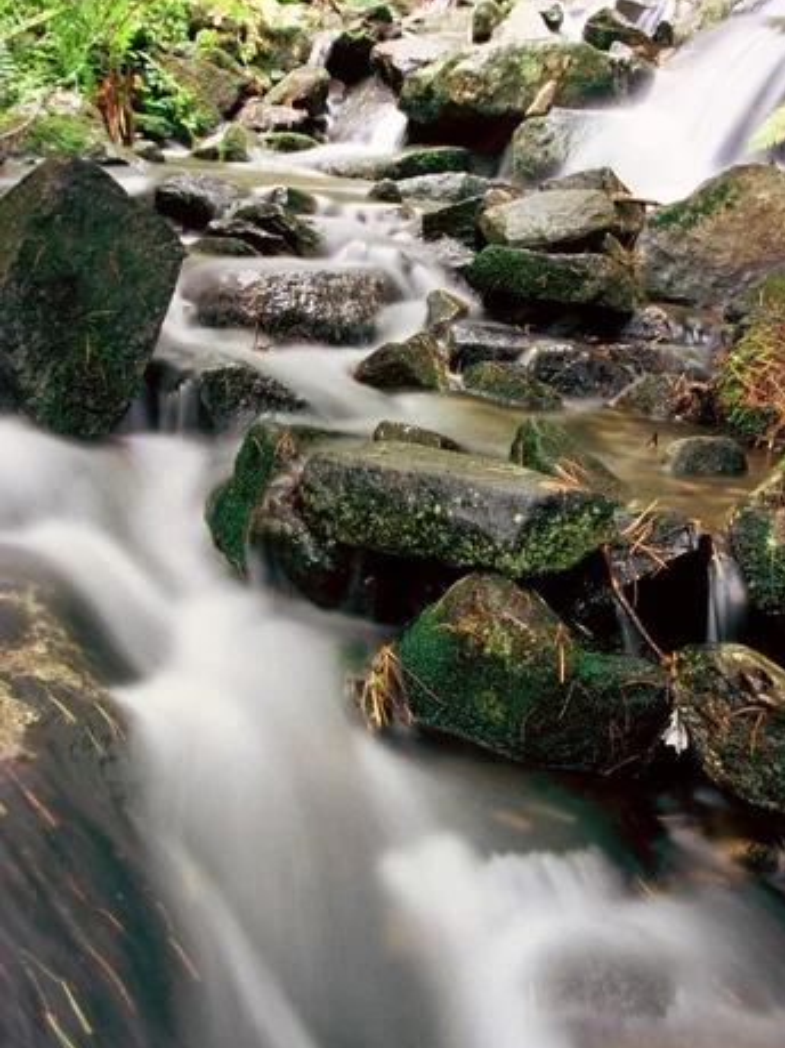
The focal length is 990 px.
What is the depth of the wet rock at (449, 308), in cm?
572.7
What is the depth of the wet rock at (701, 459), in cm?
422.3
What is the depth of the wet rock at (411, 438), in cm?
367.4
